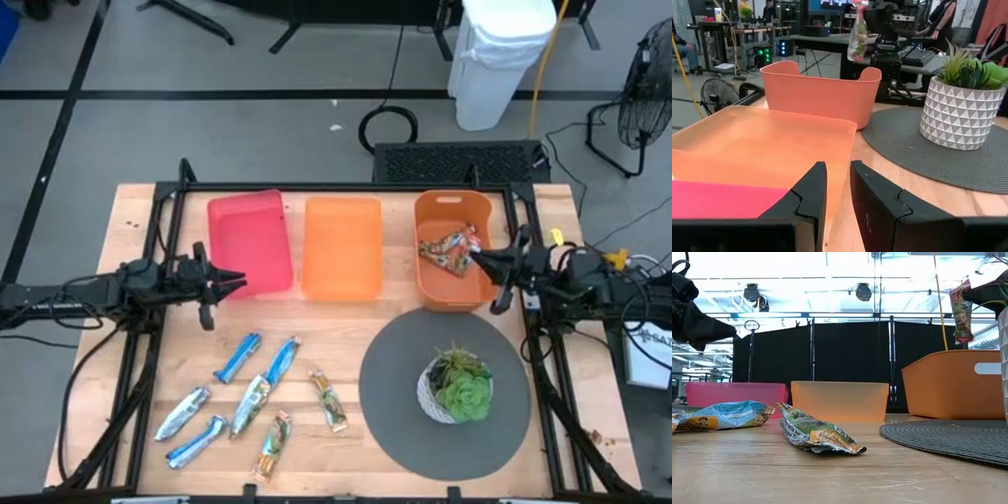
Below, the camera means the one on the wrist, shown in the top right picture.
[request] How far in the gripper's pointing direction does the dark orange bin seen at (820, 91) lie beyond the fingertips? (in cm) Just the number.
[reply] 37.6
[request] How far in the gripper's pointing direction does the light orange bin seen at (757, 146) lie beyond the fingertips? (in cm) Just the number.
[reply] 30.3
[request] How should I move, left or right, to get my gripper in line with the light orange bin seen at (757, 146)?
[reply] left
